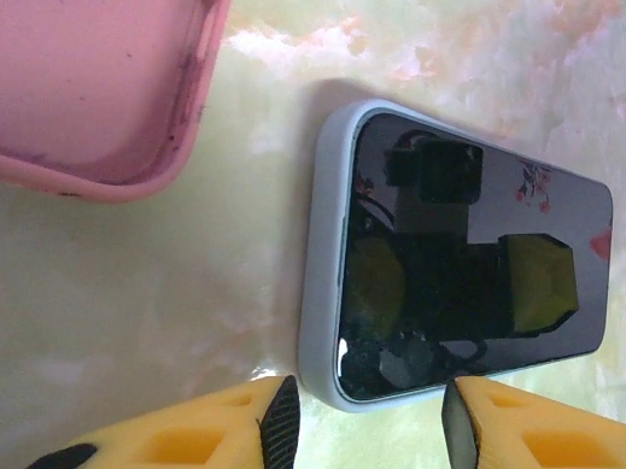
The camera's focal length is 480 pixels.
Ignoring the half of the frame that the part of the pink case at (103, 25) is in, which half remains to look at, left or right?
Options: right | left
right

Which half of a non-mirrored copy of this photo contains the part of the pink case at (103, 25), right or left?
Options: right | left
left

